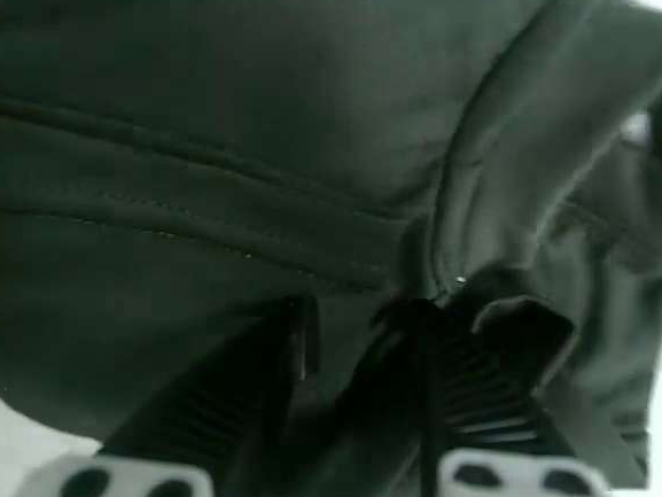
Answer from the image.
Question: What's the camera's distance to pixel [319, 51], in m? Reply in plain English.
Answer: The camera sees pixel [319, 51] at a depth of 0.119 m.

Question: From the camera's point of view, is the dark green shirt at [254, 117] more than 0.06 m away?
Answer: yes

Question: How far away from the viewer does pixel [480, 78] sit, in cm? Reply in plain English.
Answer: In camera coordinates, pixel [480, 78] has a depth of 12.5 cm.

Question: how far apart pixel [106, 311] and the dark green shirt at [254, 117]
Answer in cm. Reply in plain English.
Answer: Pixel [106, 311] and the dark green shirt at [254, 117] sit about 6.1 cm from each other.

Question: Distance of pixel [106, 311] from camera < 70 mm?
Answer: no

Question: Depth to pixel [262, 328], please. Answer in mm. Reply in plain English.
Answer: The distance from the camera to pixel [262, 328] is 120 mm.

